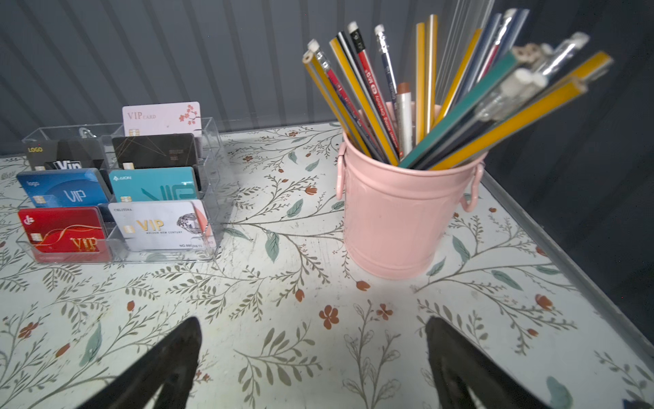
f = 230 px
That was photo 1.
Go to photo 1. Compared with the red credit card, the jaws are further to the right in the image.
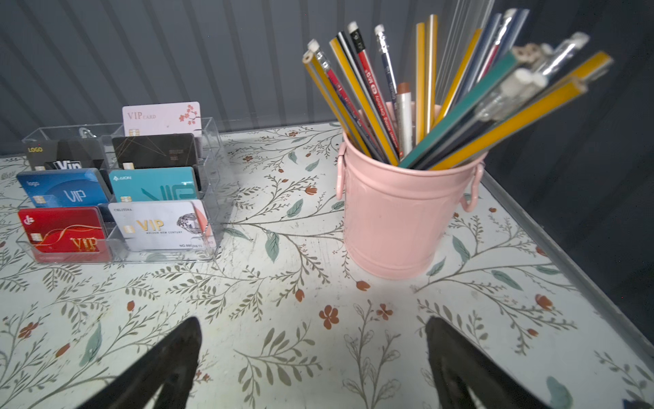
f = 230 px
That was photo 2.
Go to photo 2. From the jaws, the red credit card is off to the left as seen in the photo.
